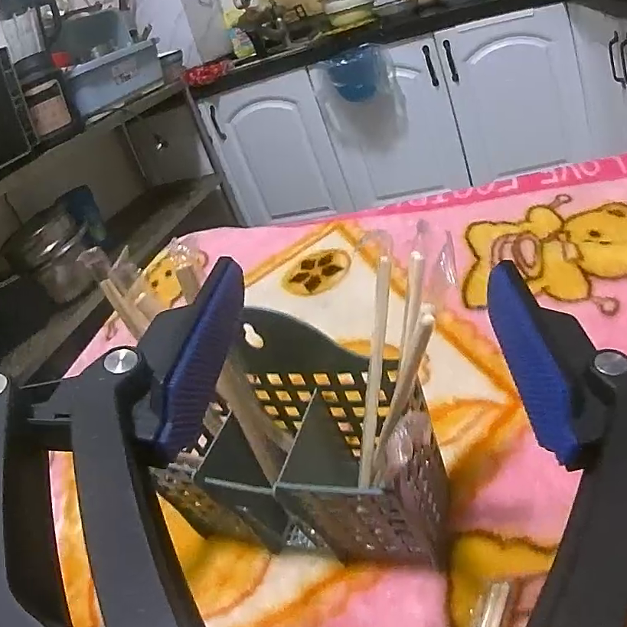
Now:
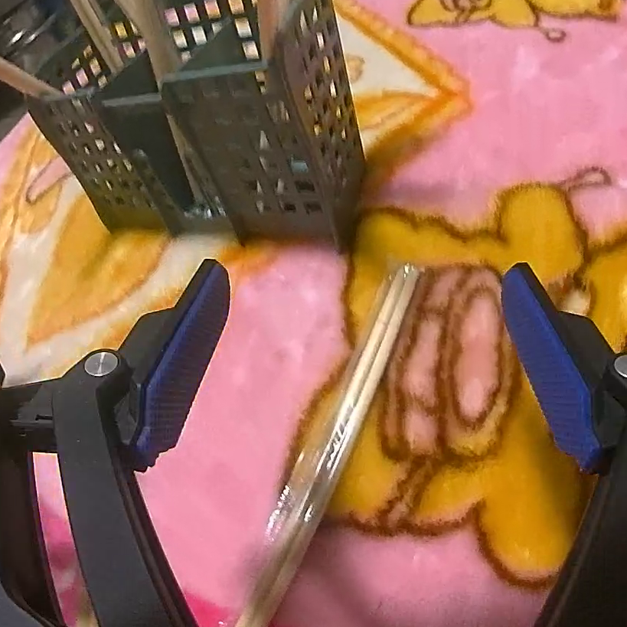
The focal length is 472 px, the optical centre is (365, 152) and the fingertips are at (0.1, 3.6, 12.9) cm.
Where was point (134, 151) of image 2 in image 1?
[237, 507]
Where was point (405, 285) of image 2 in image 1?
[499, 597]
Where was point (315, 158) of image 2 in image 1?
[422, 528]
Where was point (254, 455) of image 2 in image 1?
out of view
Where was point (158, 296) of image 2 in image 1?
[271, 607]
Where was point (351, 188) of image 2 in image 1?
[442, 517]
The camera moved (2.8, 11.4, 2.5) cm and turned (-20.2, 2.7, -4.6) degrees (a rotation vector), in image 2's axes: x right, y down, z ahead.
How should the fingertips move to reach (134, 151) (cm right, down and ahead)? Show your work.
Match in image 1: (237, 507)
Lens distortion: too large to triangulate
Estimated depth ≈ 23.0 cm
Right of the camera ≈ -12.3 cm
Down from the camera ≈ 0.0 cm
From the fingertips = (right, down, depth) - fingertips = (-12.3, 0.0, 23.0) - (0.1, 3.6, 12.9) = (-12.4, -3.6, 10.1) cm
Is that point where the fingertips would close? no
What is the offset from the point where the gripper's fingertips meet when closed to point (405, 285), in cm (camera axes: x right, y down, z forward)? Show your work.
Match in image 1: (499, 597)
Lens distortion: too large to triangulate
Estimated depth ≈ 21.1 cm
Right of the camera ≈ 1.9 cm
Down from the camera ≈ 6.1 cm
From the fingertips = (right, down, depth) - fingertips = (1.9, 6.1, 21.1) - (0.1, 3.6, 12.9) = (1.8, 2.5, 8.2) cm
Is that point where the fingertips would close? no
